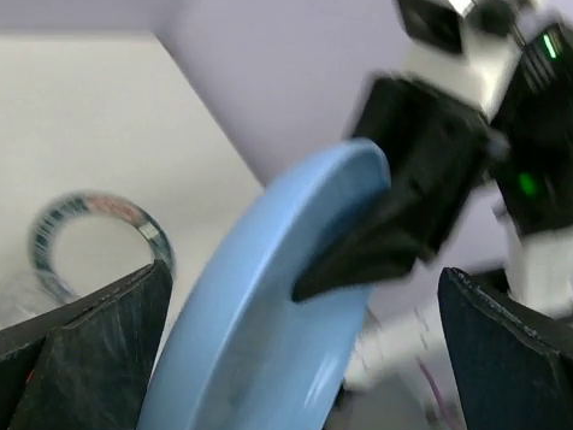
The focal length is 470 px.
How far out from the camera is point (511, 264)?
0.45m

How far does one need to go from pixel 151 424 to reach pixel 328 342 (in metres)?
0.15

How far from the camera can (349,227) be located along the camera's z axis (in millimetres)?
240

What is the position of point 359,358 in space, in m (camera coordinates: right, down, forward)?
(0.102, 0.199, 0.648)

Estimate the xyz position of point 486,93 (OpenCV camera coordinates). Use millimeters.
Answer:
(122, -74, 277)

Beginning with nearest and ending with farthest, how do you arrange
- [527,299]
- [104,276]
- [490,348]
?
[490,348]
[527,299]
[104,276]

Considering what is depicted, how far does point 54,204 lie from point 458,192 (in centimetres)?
62.0

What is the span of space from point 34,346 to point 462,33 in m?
0.24

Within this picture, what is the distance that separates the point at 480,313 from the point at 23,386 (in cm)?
9.3

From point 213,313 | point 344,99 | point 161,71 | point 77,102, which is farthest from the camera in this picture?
point 161,71

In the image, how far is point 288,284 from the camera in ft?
0.76

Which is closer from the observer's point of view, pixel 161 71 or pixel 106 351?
pixel 106 351

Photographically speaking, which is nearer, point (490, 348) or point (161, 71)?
point (490, 348)

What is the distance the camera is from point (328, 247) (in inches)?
9.35

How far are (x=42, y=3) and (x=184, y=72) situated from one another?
1.133 ft

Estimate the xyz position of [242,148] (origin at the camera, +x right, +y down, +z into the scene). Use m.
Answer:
(-0.097, -0.148, 1.070)

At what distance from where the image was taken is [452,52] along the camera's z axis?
10.43 inches

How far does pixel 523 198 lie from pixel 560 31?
11.7cm

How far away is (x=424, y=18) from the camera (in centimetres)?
25.3

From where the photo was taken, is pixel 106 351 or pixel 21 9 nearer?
pixel 106 351

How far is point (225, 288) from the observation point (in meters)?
0.14

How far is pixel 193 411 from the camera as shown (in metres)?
0.13

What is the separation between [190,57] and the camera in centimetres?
107.6
